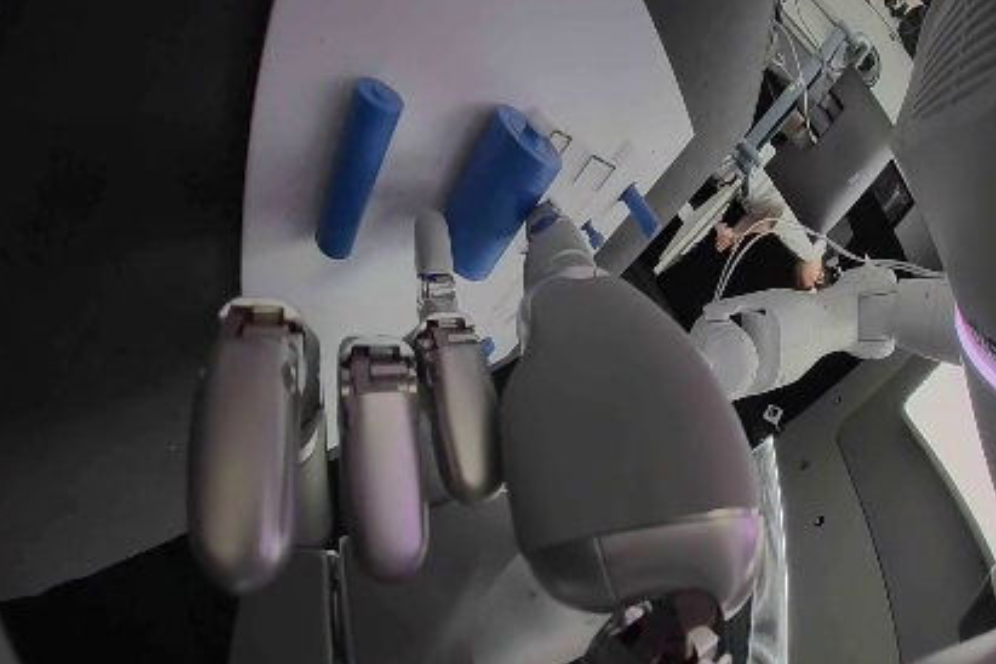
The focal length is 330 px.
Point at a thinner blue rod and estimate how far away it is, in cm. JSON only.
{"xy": [359, 166], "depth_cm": 8.3}
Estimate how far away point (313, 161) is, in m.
0.087
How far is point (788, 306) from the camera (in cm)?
33.8
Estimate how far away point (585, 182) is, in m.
0.175
